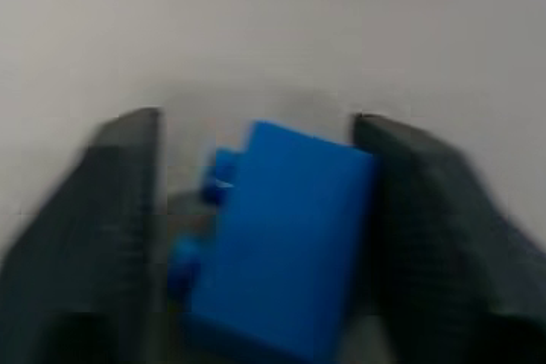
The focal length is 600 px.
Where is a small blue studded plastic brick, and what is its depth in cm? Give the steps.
Location: (277, 245)
Edge pixels: (238, 360), (304, 135)
Apparent size = sqrt((304 - 238)^2 + (360 - 135)^2) = 234 px
Actual size ≈ 3.4 cm
Depth = focal length * actual size / apparent size = 600 * 3.4 / 234 = 8.7 cm
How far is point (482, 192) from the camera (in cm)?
7.6
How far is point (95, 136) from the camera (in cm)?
9.4
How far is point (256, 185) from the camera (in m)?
0.090
